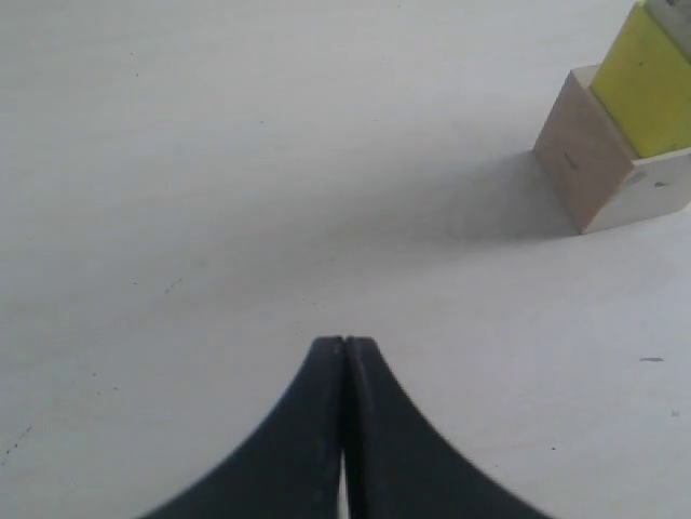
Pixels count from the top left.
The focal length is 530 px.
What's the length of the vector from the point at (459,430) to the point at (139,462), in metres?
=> 0.18 m
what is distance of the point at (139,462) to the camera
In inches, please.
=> 12 in
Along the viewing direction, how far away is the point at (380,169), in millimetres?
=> 401 mm
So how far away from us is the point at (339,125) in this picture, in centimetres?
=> 42 cm
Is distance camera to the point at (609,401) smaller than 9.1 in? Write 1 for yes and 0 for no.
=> 0
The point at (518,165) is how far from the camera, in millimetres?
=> 402 mm
